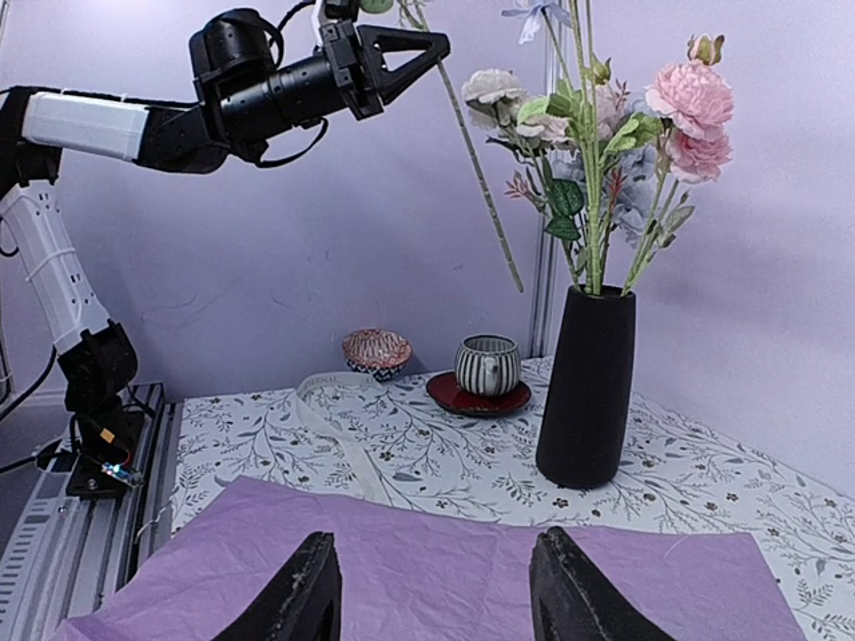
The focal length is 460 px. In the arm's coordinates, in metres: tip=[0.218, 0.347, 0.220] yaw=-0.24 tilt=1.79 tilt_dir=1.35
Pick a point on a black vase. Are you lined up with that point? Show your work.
Black vase: pixel (580, 444)
Where the gripper would land if lowered straight down: below the picture
Gap right in the picture ≈ 0.158 m
Gap up in the picture ≈ 0.325 m
Picture right, in the arm's axes = (cos(yaw), sin(yaw)) = (cos(-0.24), sin(-0.24)) = (0.971, -0.238)
Picture up, in the arm's axes = (-sin(yaw), cos(yaw)) = (0.238, 0.971)
Move = gap right × picture right + gap up × picture up = 0.158 × (0.971, -0.238) + 0.325 × (0.238, 0.971) = (0.231, 0.278) m
New position = tip + move = (0.218, 0.347) + (0.231, 0.278) = (0.449, 0.625) m
Length of the move = √(0.231² + 0.278²) = 0.361 m
Lined up (within 0.02 m)? 0.361 ≥ 0.02, so no
